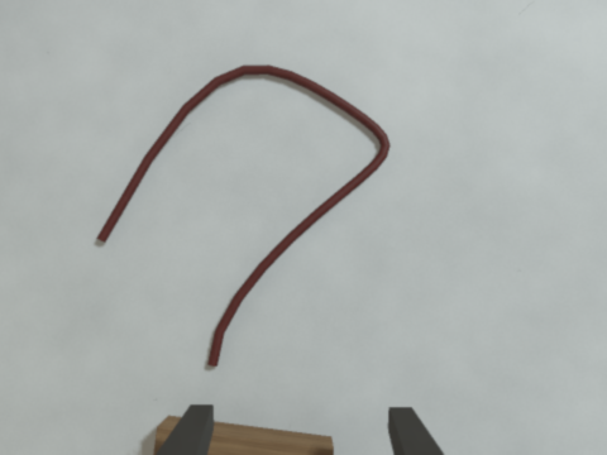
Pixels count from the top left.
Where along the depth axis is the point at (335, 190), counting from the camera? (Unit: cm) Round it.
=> 21 cm
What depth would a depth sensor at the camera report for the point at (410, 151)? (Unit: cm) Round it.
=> 21 cm
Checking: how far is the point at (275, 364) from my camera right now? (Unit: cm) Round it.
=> 20 cm
